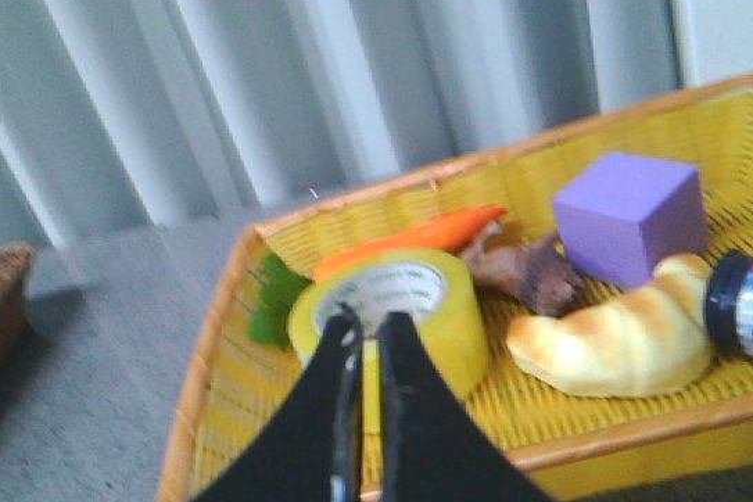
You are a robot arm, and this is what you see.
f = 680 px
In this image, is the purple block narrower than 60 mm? no
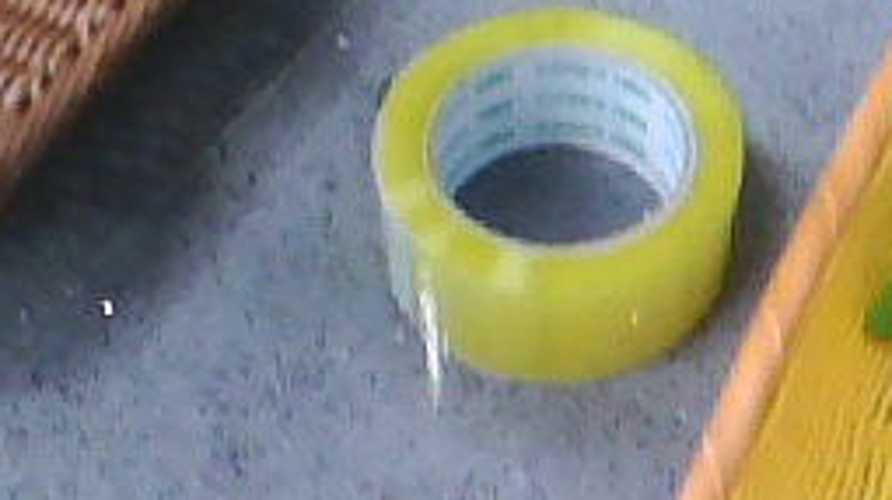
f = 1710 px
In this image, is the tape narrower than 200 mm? yes
